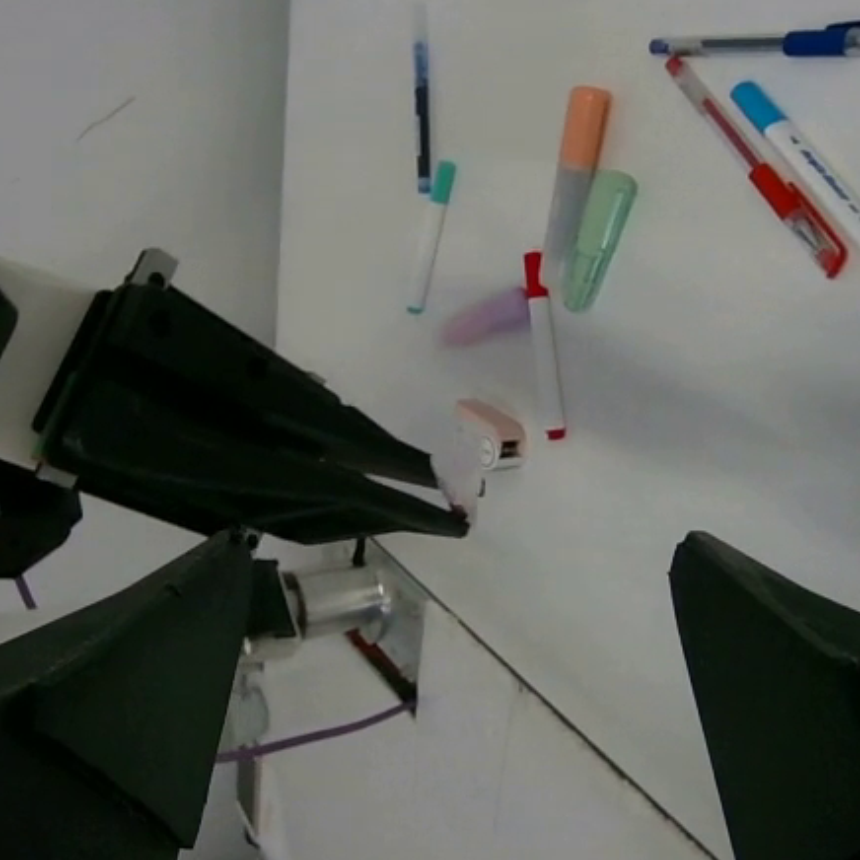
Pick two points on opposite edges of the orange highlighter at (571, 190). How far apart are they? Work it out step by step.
Real size ≈ 11.5 cm
Opposite edges: (553, 283), (592, 87)
Size in the image = √((592 − 553)² + (283 − 87)²) = 200 px
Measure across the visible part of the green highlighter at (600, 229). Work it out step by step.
Real size ≈ 8.4 cm
Opposite edges: (573, 311), (619, 172)
Size in the image = √((619 − 573)² + (311 − 172)²) = 146 px
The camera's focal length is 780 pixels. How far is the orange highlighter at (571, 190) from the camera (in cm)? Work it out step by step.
Depth = focal length × real size / size in the image = 780 × 11.5 / 200 = 44.9 cm
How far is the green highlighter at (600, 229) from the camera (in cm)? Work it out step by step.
Depth = focal length × real size / size in the image = 780 × 8.4 / 146 = 44.9 cm
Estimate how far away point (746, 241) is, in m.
0.379
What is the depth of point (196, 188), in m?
0.875
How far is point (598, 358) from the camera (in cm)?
47.1
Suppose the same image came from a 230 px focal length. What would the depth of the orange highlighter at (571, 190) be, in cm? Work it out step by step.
Depth = focal length × real size / size in the image = 230 × 11.5 / 200 = 13.2 cm
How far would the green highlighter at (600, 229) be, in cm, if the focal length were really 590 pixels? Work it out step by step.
Depth = focal length × real size / size in the image = 590 × 8.4 / 146 = 33.9 cm
